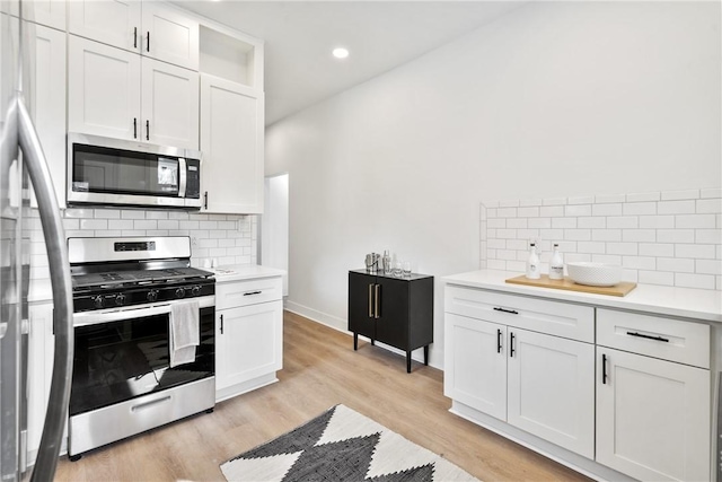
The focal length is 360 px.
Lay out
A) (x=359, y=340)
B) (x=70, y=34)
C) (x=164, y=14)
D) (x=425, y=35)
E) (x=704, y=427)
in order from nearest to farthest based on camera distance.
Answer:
(x=704, y=427) < (x=70, y=34) < (x=164, y=14) < (x=425, y=35) < (x=359, y=340)

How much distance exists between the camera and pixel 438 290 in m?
3.21

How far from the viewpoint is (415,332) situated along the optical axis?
9.93 ft

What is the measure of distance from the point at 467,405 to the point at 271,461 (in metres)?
1.25

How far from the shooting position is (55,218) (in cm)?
63

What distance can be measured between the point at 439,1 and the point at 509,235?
69.3 inches

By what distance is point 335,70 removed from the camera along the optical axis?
367 centimetres

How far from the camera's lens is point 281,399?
2611 mm

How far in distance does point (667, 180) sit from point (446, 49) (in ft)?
6.53

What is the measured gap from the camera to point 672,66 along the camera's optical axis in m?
1.99

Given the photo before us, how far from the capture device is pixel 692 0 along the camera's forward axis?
6.33 feet

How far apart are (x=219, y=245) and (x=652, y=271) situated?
3.04m

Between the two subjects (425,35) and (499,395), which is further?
(425,35)

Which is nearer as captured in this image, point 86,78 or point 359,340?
point 86,78

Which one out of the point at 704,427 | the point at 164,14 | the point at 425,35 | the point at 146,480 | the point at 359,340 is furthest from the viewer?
the point at 359,340

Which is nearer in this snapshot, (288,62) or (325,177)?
(288,62)

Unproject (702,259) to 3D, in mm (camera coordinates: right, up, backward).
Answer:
(1819, -96, -1914)

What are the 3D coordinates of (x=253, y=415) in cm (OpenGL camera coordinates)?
(-71, -116, -238)

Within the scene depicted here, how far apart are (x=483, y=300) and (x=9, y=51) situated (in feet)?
7.25

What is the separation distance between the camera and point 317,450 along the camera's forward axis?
202 centimetres

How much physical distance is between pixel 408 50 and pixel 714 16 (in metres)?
2.04

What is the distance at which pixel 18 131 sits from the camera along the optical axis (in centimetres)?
57

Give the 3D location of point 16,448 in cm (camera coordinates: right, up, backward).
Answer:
(-56, -34, -58)
